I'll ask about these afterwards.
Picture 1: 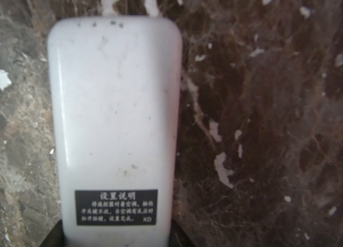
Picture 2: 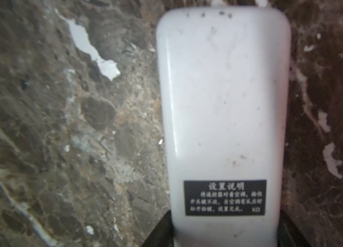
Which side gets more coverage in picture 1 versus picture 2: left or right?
right
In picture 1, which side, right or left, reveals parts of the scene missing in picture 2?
right
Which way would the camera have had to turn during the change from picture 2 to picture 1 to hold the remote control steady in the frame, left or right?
left
